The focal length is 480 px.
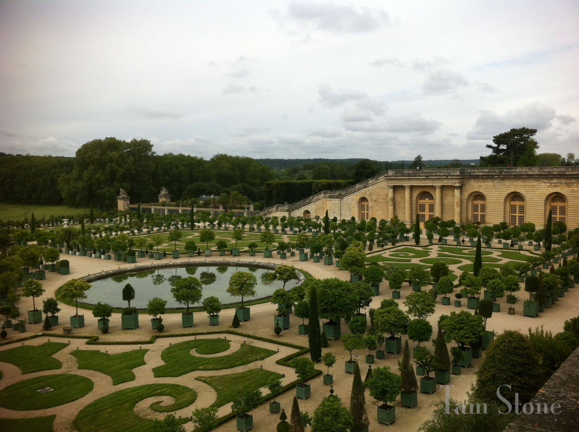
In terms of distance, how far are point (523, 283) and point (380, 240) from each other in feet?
63.6

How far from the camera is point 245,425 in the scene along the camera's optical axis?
16172mm

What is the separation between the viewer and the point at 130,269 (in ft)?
140

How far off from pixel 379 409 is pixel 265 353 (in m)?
7.70

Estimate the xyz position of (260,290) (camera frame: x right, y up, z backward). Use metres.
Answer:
(-2.12, -5.53, -35.38)

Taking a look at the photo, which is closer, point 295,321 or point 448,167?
point 295,321

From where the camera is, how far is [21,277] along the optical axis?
33.6m

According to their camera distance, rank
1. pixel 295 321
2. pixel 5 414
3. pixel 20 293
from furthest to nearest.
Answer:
pixel 20 293, pixel 295 321, pixel 5 414

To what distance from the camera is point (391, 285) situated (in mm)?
31609

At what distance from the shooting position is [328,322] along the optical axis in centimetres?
2556

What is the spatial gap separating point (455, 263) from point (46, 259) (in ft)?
118

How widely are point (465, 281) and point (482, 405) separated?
15.9m

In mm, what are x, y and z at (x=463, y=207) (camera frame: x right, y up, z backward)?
(22858, 1165, -62500)

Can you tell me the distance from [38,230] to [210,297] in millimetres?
41415

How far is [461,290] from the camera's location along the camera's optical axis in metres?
30.2

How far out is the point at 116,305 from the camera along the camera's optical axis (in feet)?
105

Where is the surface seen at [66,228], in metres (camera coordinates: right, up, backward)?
(-25.57, -1.38, -54.47)

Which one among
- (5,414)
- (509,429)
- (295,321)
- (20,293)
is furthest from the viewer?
(20,293)

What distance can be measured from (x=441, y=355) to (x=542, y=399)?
10.8 meters

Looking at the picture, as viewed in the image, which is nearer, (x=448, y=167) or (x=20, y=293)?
(x=20, y=293)

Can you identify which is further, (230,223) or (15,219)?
(230,223)

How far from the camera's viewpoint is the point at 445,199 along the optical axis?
63.9 metres

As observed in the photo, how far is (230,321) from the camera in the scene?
2800 centimetres
